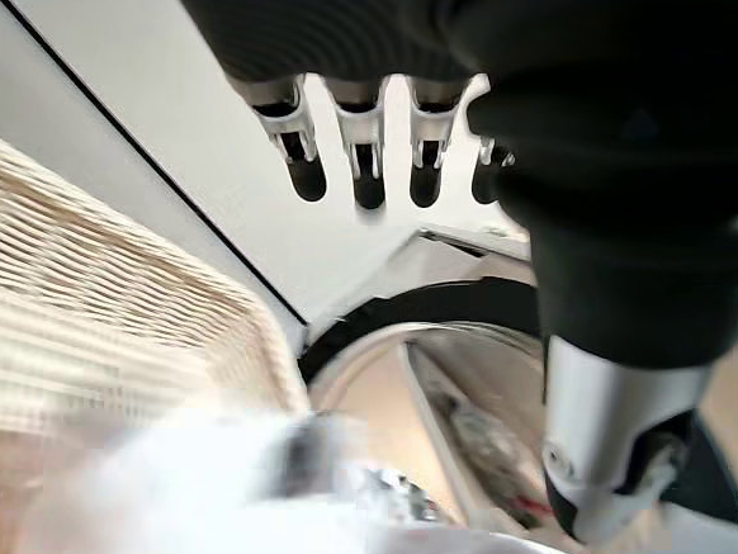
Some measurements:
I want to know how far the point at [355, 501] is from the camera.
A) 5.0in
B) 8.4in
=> A)
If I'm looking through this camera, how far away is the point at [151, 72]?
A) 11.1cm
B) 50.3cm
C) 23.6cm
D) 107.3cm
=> D)
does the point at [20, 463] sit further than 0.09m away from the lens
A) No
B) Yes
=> B)
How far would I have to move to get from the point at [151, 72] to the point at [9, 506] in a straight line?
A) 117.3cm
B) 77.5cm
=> A)
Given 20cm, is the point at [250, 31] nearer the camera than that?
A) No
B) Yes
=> B)
